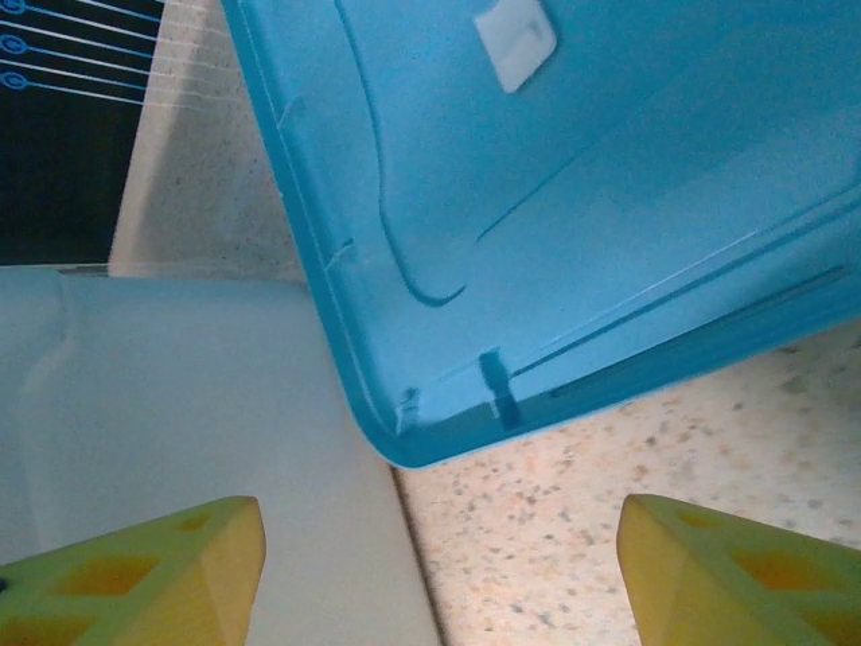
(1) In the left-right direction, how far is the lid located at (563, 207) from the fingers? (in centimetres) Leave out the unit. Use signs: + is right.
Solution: +3.2
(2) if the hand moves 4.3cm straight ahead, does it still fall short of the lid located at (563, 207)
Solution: yes
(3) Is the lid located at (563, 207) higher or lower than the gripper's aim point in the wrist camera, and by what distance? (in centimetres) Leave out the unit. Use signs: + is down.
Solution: -4.0
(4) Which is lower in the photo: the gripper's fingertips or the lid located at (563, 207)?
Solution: the gripper's fingertips
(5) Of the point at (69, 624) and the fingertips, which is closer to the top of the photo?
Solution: the fingertips
